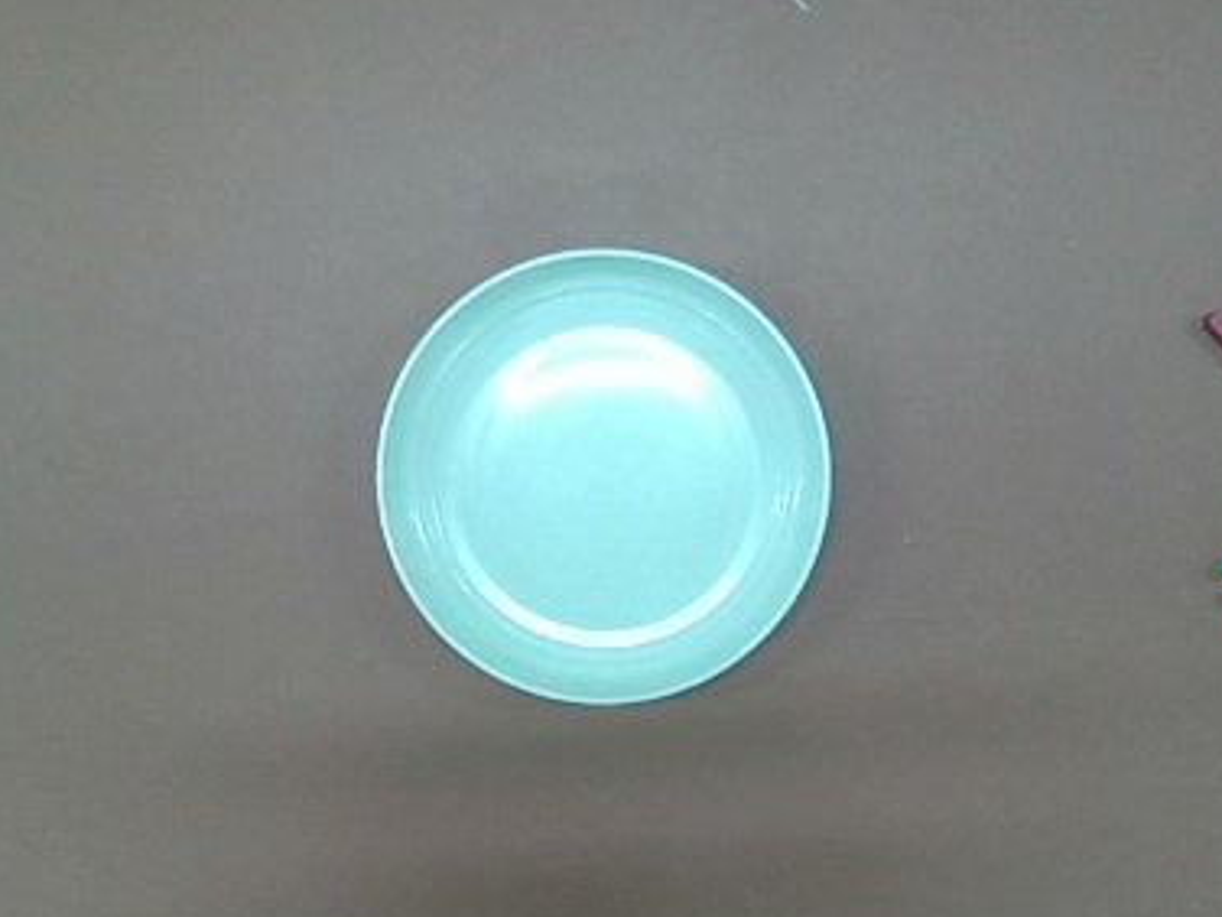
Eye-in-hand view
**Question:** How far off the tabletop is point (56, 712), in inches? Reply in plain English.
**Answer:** It's 0 in up.

